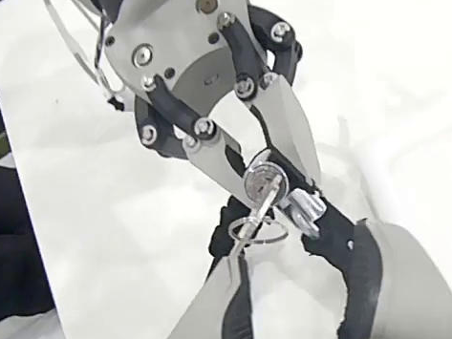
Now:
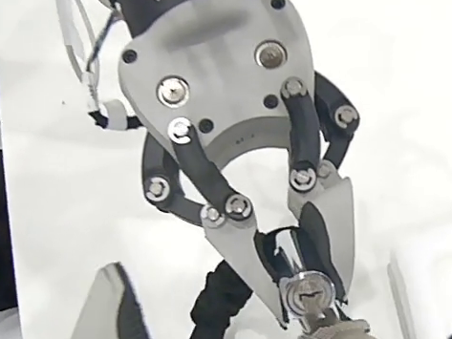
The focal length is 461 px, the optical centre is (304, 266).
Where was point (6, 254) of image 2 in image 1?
[38, 259]
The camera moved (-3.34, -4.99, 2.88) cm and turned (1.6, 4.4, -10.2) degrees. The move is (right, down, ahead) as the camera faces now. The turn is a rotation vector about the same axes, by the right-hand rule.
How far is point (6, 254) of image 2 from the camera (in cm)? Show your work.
Same point in image 1: (38, 259)
Lens distortion: small
With the camera's turn undone = (38, 259) rotated by (-1.6, -4.4, 10.2) degrees = (-6, 219)
Shift in y = 219 - 254 = -35 px
Pixels from centre = 219 - 266 = -47 px
Depth = (focal length · move down - pixels from centre · move ahead) / shift = (461 · (-4.99) - (-47) · 2.88) / (-35) = (-2300.39 - (-135.36)) / (-35) = -2165.03 / (-35) = 61.9 cm
